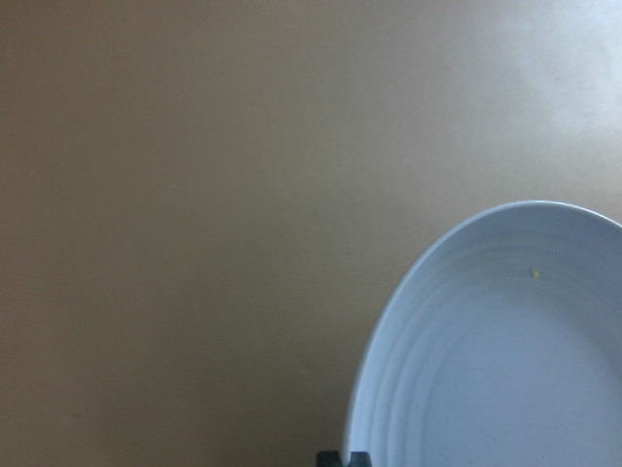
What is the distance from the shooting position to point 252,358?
0.226m

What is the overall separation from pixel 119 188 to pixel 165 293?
0.055m

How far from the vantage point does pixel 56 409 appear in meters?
0.189

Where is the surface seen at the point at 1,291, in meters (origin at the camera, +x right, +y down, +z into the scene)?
(-0.130, 0.023, 0.188)

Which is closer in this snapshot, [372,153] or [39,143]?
[39,143]

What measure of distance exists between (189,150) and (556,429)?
222 mm

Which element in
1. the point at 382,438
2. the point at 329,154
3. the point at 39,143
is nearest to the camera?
the point at 382,438

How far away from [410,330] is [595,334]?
0.102 m

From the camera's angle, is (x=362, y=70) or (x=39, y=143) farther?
(x=362, y=70)

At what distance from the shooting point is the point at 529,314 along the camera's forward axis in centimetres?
21.3

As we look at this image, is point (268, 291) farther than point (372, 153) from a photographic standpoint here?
No

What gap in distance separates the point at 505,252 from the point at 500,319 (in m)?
0.031

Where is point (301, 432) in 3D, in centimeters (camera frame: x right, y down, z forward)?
(-0.5, 9.9, 22.8)

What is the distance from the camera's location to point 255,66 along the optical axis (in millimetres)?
258

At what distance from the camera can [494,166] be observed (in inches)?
12.60

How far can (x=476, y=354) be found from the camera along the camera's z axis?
0.202 m

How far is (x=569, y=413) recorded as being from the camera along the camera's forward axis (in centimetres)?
21.0

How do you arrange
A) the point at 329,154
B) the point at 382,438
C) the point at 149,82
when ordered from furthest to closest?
1. the point at 329,154
2. the point at 149,82
3. the point at 382,438

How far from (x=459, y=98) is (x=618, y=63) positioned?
0.690ft

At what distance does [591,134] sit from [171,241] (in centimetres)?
34.9

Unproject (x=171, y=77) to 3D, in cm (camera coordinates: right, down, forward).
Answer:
(-7.3, -8.3, 23.7)

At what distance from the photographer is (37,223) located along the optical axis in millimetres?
199

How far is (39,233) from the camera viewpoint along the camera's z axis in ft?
0.652
